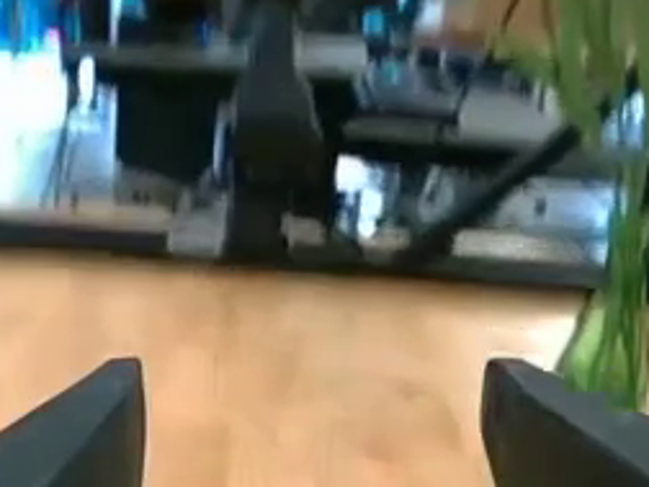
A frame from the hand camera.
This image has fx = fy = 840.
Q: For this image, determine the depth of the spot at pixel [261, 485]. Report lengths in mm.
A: 436
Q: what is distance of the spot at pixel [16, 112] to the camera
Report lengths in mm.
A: 4488
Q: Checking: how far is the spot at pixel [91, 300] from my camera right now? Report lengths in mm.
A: 654
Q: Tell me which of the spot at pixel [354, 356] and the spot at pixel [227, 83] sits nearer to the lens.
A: spot at pixel [354, 356]
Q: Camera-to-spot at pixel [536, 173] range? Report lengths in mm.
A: 771
